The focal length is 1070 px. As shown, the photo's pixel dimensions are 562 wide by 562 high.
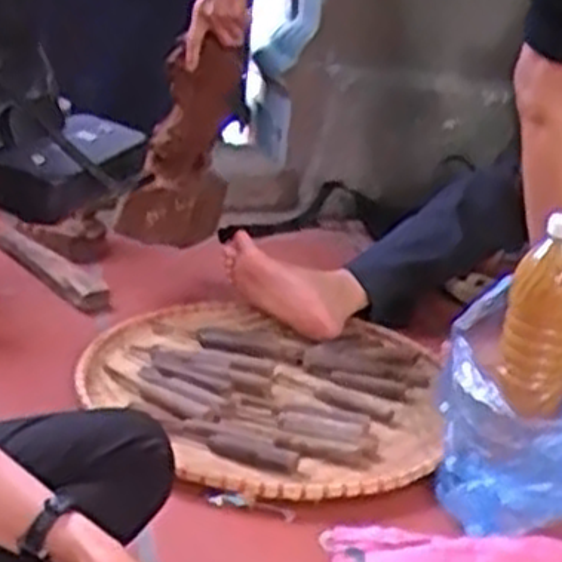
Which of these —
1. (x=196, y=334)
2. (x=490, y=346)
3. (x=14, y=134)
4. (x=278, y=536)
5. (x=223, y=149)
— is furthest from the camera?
(x=223, y=149)

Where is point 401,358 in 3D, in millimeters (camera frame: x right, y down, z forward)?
(164, 105, 1477)

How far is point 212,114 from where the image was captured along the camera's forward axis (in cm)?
157.1

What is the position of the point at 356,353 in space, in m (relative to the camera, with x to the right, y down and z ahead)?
(0.104, 0.099, 1.477)

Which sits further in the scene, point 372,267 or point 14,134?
point 372,267

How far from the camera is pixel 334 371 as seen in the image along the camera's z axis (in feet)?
4.753

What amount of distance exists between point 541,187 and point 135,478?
2.291 ft

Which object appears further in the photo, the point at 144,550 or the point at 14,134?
the point at 144,550

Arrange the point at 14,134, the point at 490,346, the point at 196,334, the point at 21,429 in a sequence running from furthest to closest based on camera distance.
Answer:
the point at 196,334 > the point at 490,346 > the point at 21,429 > the point at 14,134

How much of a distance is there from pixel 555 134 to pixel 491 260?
17.25 inches

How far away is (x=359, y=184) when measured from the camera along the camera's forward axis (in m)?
2.110

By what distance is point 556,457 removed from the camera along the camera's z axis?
111.4 centimetres

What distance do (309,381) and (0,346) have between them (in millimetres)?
404

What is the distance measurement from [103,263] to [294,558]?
0.731 m

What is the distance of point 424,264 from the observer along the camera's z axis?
1617 mm

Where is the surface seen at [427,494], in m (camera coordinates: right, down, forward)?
(0.162, 0.235, 1.203)

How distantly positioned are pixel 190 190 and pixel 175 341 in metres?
0.222

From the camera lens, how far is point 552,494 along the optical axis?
111.9cm

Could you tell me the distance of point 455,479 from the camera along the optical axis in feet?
3.952

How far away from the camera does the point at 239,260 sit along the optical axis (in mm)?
1546

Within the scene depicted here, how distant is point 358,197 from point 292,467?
34.51 inches

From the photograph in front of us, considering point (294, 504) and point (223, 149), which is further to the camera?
point (223, 149)

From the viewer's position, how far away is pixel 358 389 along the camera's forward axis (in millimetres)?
1419
